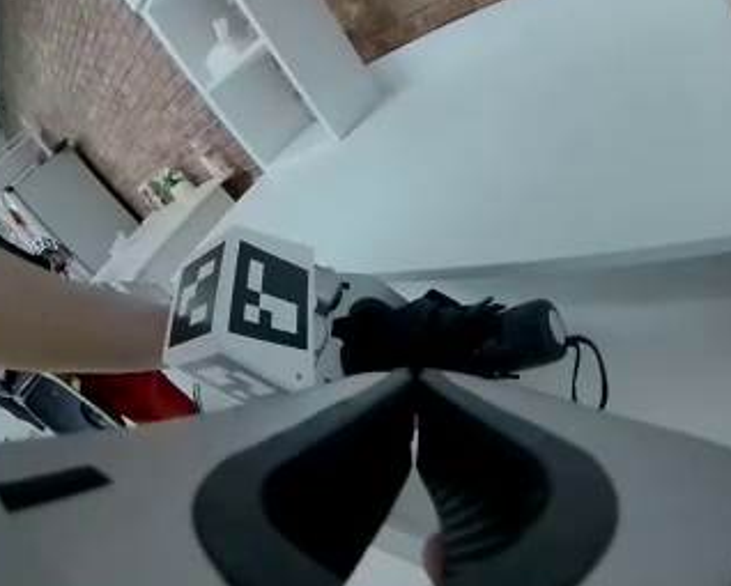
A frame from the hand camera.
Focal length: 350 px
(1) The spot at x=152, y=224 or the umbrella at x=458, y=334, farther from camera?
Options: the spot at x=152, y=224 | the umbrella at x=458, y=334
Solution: the spot at x=152, y=224
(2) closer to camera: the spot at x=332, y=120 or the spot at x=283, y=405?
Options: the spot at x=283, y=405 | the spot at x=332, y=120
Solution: the spot at x=283, y=405
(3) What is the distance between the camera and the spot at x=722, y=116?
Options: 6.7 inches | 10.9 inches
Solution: 6.7 inches
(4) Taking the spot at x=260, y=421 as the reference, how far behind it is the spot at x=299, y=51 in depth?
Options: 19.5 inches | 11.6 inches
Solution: 19.5 inches
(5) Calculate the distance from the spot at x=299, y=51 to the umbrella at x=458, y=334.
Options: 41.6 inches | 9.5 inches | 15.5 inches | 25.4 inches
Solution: 25.4 inches
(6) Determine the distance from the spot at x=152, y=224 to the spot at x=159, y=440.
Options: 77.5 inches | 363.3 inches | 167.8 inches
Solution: 77.5 inches
